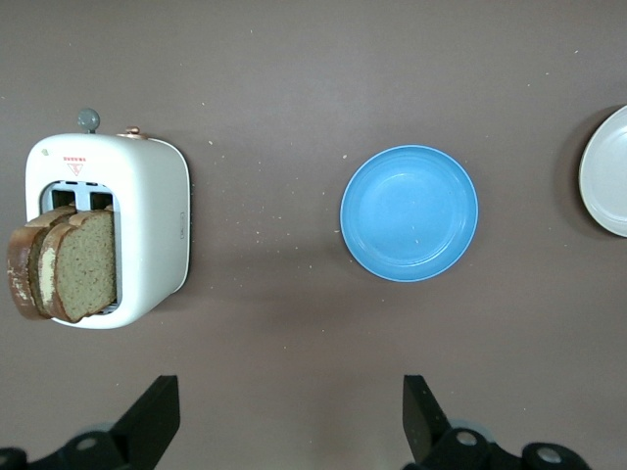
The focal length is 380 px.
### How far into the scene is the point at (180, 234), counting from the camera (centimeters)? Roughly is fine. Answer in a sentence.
The camera sees the point at (180, 234) at a depth of 53 centimeters.

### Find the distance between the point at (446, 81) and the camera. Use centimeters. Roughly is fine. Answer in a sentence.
The estimated depth of the point at (446, 81) from the camera is 54 centimeters.

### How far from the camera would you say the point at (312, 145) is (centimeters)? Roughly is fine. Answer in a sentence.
The camera sees the point at (312, 145) at a depth of 55 centimeters.

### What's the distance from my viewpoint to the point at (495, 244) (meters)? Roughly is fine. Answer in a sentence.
The camera sees the point at (495, 244) at a depth of 0.58 meters.

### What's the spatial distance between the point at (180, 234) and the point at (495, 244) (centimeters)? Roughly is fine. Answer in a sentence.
The estimated distance from the point at (495, 244) to the point at (180, 234) is 47 centimeters.

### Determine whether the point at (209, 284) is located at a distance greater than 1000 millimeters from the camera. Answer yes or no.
No.

